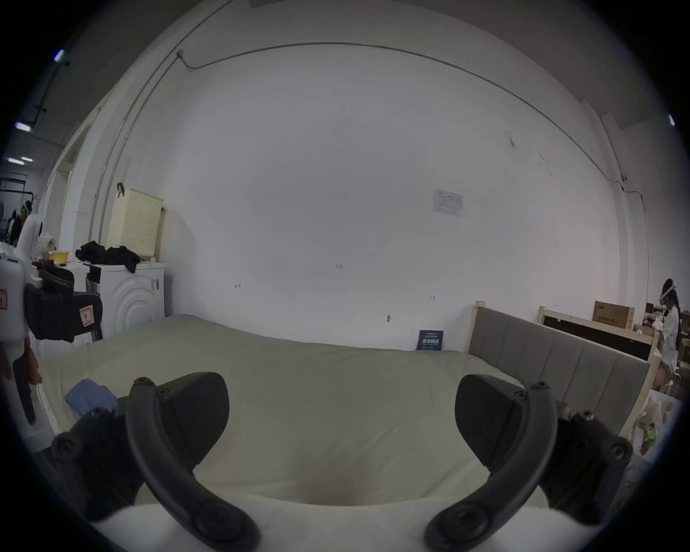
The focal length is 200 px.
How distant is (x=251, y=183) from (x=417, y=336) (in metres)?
1.487

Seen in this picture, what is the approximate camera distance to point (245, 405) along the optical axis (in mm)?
503

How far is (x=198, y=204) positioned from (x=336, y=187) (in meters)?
1.007

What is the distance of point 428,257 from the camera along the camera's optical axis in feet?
3.978

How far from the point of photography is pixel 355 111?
1.155 m

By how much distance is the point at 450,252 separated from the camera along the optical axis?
3.979ft

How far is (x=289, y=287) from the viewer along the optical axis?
1204mm

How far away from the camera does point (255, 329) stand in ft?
3.962

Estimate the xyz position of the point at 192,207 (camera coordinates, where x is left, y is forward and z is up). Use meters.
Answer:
(1.123, 1.178, 0.508)

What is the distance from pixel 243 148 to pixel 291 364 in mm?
1444

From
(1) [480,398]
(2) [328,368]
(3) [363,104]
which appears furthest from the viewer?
(3) [363,104]

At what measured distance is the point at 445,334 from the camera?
123.1 cm

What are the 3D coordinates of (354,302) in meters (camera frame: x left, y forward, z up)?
(-0.055, 1.214, -0.155)

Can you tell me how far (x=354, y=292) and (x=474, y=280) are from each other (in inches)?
32.70

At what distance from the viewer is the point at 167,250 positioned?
118.6cm

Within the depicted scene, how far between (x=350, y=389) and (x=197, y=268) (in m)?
1.262

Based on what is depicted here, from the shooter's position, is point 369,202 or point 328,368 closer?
point 328,368

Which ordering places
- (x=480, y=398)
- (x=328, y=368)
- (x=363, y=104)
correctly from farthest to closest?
(x=363, y=104) > (x=328, y=368) > (x=480, y=398)

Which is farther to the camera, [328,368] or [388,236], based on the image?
[388,236]

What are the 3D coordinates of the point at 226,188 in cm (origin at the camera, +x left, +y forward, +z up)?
(81.8, 117.7, 61.1)

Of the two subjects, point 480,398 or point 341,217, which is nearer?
point 480,398

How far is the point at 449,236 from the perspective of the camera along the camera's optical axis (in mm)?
1209

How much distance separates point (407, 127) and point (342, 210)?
0.809m
